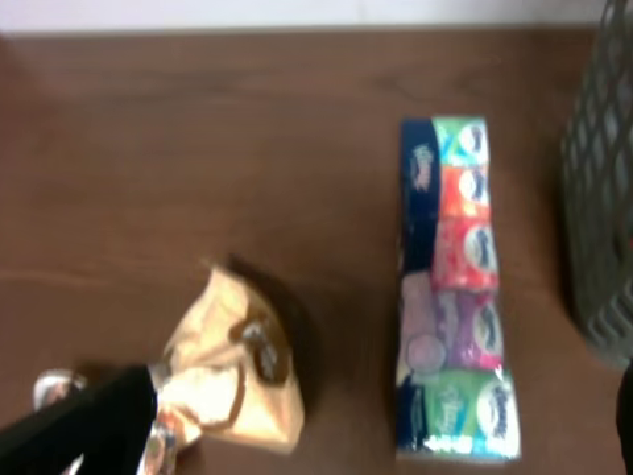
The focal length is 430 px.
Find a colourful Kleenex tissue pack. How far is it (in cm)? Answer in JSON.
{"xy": [456, 408], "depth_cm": 25.5}
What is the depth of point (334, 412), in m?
0.314
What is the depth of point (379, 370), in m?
0.326
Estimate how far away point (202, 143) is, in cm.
45.3
